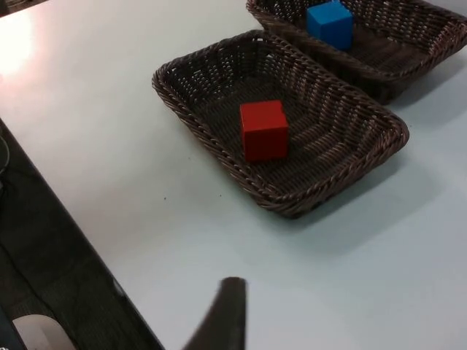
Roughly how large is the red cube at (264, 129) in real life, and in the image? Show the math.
Physical size ≈ 6.8 cm
Edges: (261, 102), (268, 159)
Size in the image = sqrt((268 - 261)^2 + (159 - 102)^2) = 57 px
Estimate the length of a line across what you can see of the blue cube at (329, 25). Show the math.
Physical size ≈ 6.5 cm
Edges: (306, 25), (352, 25)
Size in the image = 352 - 306 = 46 px
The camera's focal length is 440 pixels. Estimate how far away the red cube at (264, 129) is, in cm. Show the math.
Depth = focal length * physical size / size in the image = 440 * 6.8 / 57 = 52.5 cm
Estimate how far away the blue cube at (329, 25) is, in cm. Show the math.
Depth = focal length * physical size / size in the image = 440 * 6.5 / 46 = 62.2 cm
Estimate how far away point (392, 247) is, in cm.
45.4
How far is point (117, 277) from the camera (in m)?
0.450
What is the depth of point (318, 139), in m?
0.551
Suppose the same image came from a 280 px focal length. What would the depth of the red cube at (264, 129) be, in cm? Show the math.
Depth = focal length * physical size / size in the image = 280 * 6.8 / 57 = 33.4 cm
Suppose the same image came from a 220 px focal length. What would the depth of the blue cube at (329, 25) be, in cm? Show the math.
Depth = focal length * physical size / size in the image = 220 * 6.5 / 46 = 31.1 cm
